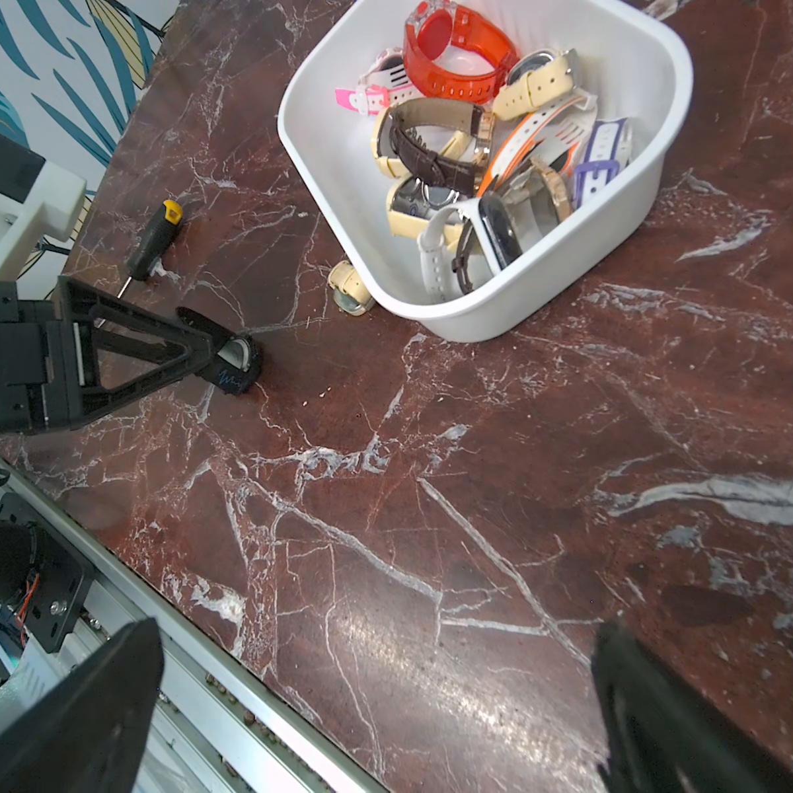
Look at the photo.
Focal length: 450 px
lateral/vertical alignment correction for the beige watch at 544,75
Roughly is fine.
=> Right 3 inches, up 5 inches
Check whether the end effector's approach axis comes within 2 inches of the brown-strap watch at 451,113.
=> No
Vertically, in the tool's frame, how far is it from the tool tip's line to the storage box at 636,61? Roughly is fine.
=> Up 5 inches
Find the distance between the brown-strap watch at 451,113 and the camera. Roughly is fine.
=> Approximately 11 inches
In which direction and by how much should the end effector translate sideways to align with the storage box at 636,61? Roughly is fine.
=> Right 5 inches
